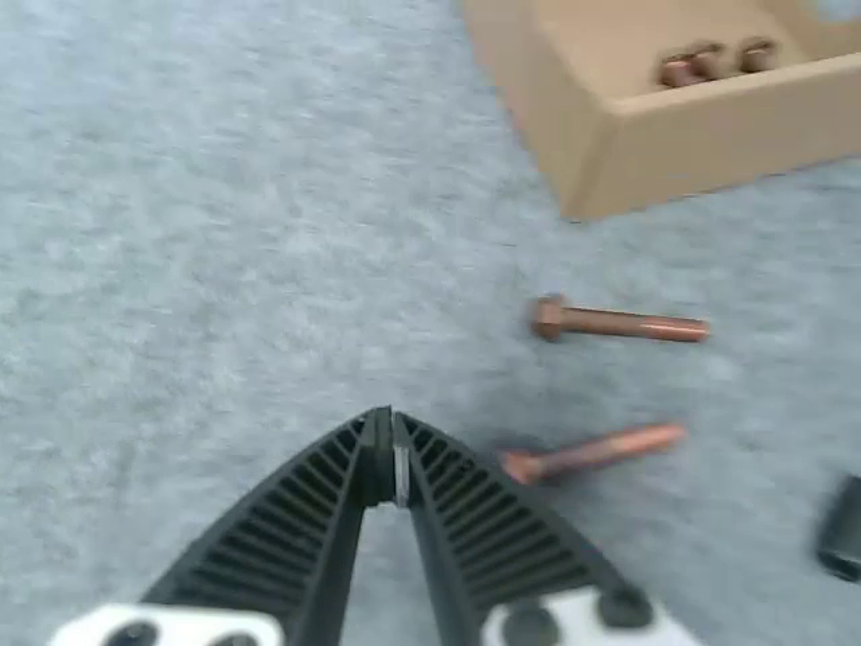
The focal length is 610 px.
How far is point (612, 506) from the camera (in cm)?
22.3
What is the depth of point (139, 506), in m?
0.21
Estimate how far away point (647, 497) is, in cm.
22.6
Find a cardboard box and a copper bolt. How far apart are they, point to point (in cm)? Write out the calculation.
Cardboard box: at (620, 141), depth ≈ 24.3 cm
Copper bolt: at (554, 319), depth ≈ 24.2 cm
Offset across the image ≈ 7.6 cm
Depth offset = 24.3 - 24.2 = 0.1 cm
Distance = √(offset across the image² + depth offset²) = √(7.6² + 0.1²) = 7.6 cm
